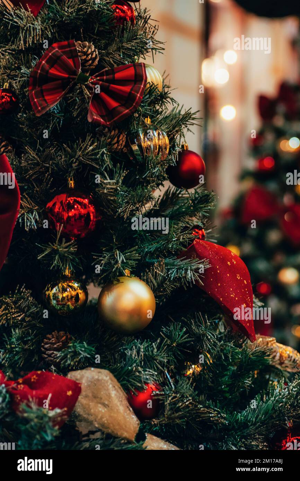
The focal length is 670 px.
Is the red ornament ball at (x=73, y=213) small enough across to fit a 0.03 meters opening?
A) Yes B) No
B) No
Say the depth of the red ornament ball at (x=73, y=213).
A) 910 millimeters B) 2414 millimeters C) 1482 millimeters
A) 910 millimeters
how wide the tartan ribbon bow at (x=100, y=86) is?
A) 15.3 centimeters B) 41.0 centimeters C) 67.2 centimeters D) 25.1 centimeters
A) 15.3 centimeters
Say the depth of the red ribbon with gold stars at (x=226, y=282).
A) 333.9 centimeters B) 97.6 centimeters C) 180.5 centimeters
B) 97.6 centimeters
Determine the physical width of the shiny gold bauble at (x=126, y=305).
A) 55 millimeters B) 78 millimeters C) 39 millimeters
B) 78 millimeters
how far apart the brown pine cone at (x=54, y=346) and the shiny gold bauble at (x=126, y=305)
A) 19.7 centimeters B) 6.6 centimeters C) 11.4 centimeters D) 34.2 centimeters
C) 11.4 centimeters
